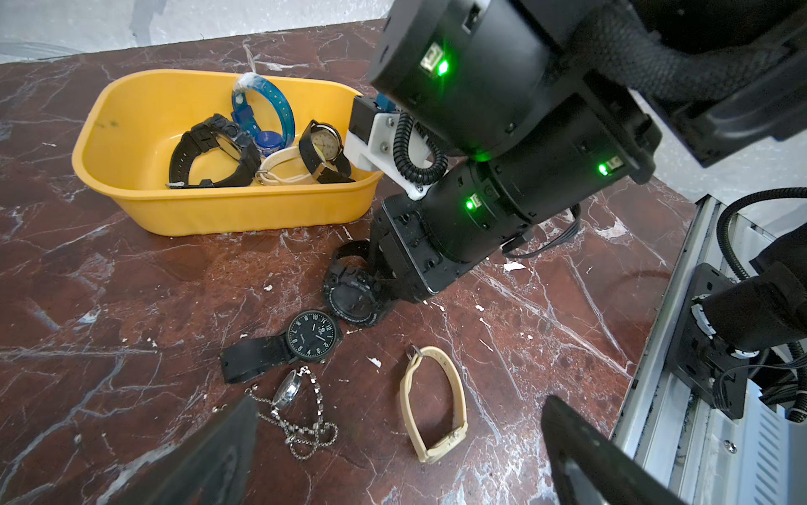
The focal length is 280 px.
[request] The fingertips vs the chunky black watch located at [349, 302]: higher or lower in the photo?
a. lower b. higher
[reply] a.
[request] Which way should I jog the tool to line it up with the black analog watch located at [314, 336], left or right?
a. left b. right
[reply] a.
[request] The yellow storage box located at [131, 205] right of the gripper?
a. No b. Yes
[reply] a.
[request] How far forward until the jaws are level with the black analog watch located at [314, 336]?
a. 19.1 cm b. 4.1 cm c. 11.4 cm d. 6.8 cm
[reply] c.
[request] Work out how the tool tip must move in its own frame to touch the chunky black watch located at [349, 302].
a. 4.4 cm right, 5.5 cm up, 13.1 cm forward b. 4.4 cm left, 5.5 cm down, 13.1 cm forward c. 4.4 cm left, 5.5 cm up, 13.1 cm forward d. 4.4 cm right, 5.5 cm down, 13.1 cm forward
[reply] b.
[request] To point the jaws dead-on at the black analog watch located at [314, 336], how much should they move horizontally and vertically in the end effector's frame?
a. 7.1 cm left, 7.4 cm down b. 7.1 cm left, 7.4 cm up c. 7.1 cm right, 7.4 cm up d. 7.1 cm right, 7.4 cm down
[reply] a.
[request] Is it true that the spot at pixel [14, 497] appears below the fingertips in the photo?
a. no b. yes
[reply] b.
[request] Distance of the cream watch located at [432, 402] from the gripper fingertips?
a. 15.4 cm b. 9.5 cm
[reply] a.
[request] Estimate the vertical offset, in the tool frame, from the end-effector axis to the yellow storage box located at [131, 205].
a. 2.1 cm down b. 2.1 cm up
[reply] b.
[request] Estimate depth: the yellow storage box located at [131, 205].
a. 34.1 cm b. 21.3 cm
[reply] b.
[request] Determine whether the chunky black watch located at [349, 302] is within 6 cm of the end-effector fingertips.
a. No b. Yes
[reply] a.
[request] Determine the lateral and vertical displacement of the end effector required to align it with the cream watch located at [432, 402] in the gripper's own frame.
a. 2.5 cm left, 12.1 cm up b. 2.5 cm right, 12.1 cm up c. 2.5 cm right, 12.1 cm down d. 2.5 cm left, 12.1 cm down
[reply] c.
